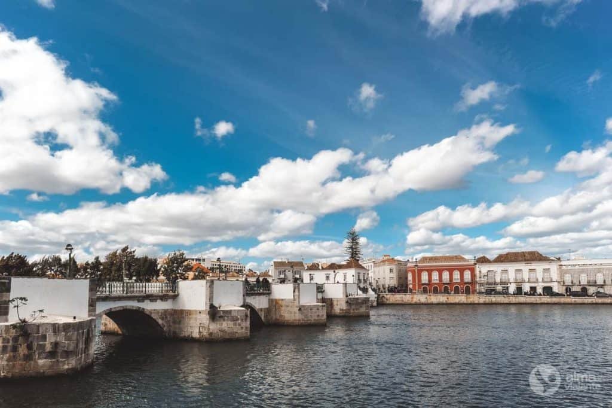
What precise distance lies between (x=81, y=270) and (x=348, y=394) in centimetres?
6836

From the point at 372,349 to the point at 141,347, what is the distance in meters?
16.0

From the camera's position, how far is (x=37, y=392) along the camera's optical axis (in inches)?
694

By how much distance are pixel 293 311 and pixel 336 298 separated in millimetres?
11179

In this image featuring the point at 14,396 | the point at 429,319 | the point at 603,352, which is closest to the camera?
the point at 14,396

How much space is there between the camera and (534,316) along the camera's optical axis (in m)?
54.0

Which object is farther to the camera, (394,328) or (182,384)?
(394,328)

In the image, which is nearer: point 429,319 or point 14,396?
point 14,396

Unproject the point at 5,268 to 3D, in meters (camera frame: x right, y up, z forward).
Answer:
(-35.44, -7.64, 50.59)

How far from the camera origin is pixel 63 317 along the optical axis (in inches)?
845

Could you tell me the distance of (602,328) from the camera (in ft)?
138

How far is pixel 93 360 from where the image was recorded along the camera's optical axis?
75.7 feet

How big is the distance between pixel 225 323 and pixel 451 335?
62.9 feet

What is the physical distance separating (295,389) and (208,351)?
9.90 metres

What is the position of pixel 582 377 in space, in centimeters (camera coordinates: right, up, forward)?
(1455, -914, 2261)

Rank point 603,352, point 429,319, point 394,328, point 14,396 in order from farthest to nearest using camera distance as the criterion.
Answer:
1. point 429,319
2. point 394,328
3. point 603,352
4. point 14,396

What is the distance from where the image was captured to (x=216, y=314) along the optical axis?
31.7m

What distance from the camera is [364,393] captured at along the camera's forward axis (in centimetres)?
1945

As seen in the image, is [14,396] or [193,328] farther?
[193,328]

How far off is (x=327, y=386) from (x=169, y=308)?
53.0 ft

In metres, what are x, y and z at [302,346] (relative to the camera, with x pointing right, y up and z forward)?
(-0.28, -10.37, 31.39)

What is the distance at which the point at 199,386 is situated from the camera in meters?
20.0

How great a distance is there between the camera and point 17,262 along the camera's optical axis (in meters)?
52.4
